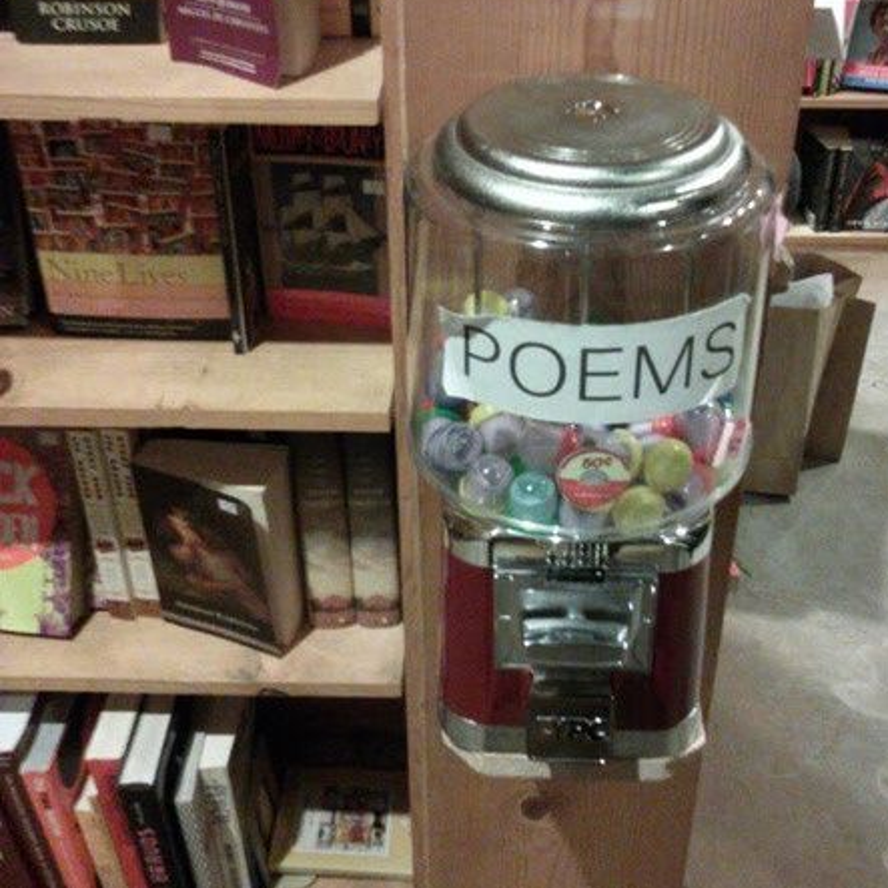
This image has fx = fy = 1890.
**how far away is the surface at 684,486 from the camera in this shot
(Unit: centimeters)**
117.6

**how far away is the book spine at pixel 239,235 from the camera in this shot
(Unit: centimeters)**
141.9

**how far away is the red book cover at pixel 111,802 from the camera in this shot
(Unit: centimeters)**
158.8

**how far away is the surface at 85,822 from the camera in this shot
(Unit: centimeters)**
161.1

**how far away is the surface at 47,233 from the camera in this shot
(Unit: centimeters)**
144.1

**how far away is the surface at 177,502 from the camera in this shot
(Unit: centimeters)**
151.1

